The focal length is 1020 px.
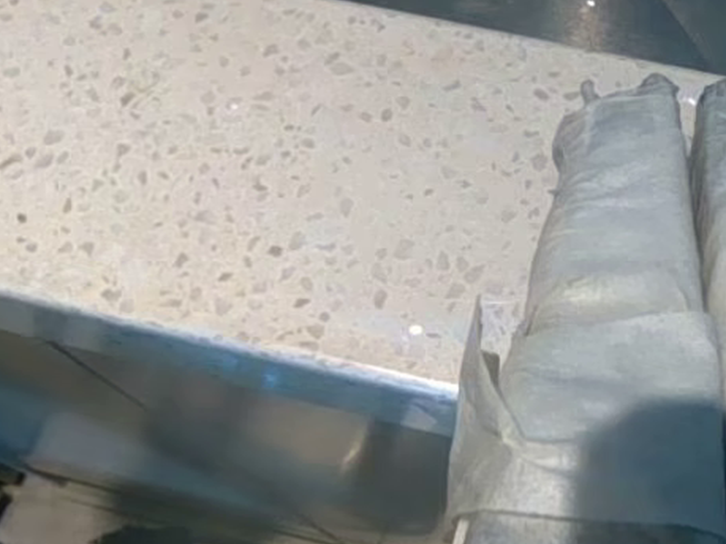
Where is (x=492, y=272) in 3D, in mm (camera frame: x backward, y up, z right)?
(-241, 0, 31)

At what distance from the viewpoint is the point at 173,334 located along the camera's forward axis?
0.253m

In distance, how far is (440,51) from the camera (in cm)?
27.0

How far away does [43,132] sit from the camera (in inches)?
11.04

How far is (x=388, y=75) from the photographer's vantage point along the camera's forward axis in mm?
270

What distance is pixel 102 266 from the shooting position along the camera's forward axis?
10.30 inches

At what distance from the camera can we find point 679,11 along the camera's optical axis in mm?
522

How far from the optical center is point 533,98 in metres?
0.260

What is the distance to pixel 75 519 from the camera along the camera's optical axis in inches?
43.53

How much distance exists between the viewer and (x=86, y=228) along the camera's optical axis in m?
0.267
